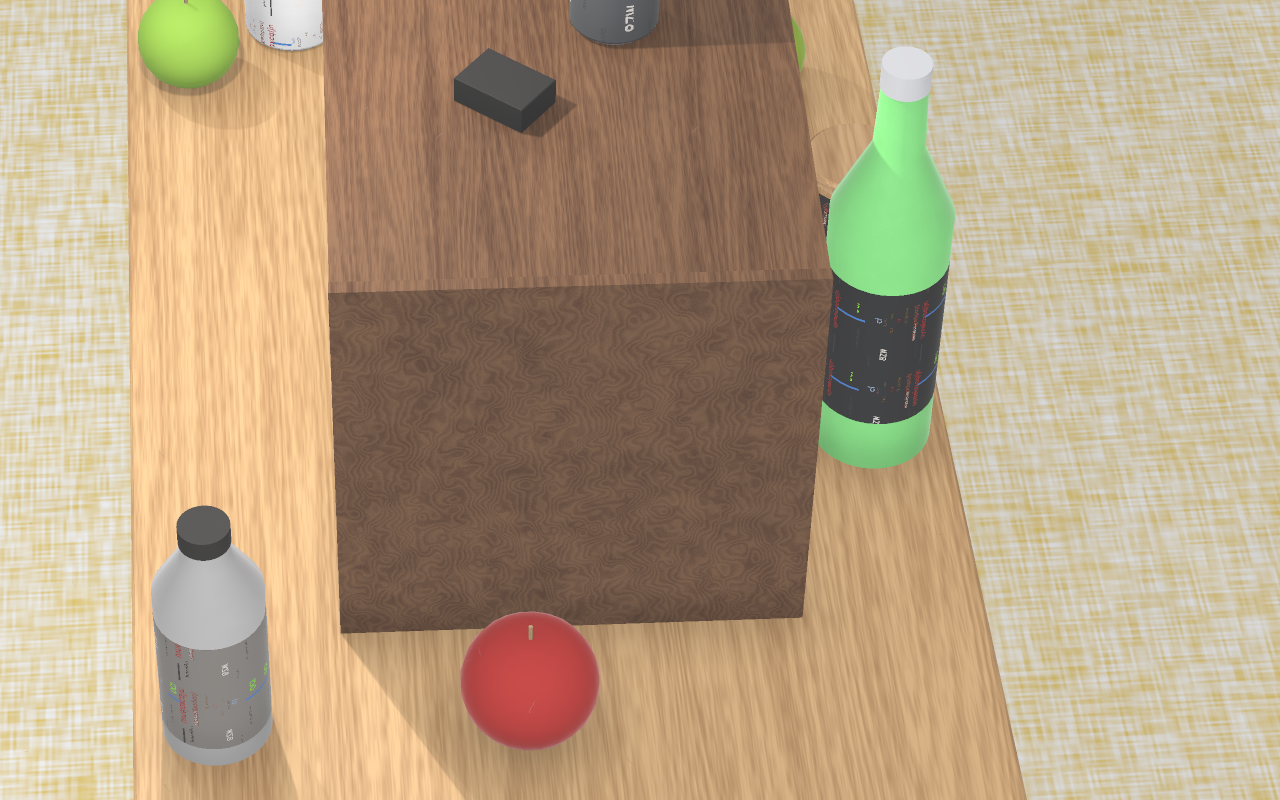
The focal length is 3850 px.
The z-distance from the camera to the block near 504,90 is 2.21 m.
Looking at the spot at pixel 523,618 and the spot at pixel 946,419, what sits nearer the lens is the spot at pixel 523,618.
The distance from the bottle near 211,644 to the spot at pixel 338,422 is 0.14 m.
Of the bottle near 211,644 and the spot at pixel 321,172, the more remote from the camera is the spot at pixel 321,172.
By my estimate, the spot at pixel 635,65 is 2.26 m from the camera.
